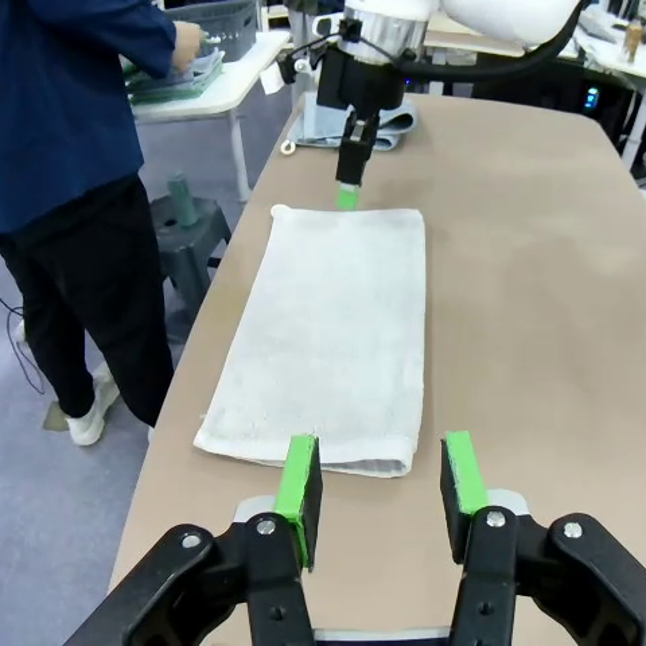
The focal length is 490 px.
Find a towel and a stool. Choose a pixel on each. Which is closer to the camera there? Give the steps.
Towel: pixel (323, 364), depth ≈ 46.0 cm
Stool: pixel (186, 249), depth ≈ 126.9 cm
Depths: 46.0 < 126.9
Answer: towel
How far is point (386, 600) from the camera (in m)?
0.322
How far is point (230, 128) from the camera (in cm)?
118.4
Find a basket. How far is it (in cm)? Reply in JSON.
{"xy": [228, 20], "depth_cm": 95.5}
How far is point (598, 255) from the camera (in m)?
0.589
